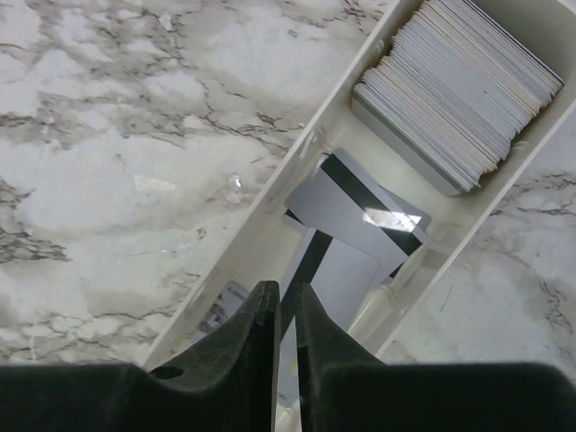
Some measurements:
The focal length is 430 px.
- Is the white tray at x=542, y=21 right of the gripper or left of it?
- Right
- How much reach is still needed along the approach axis to get level with the white tray?
- ~5.5 inches
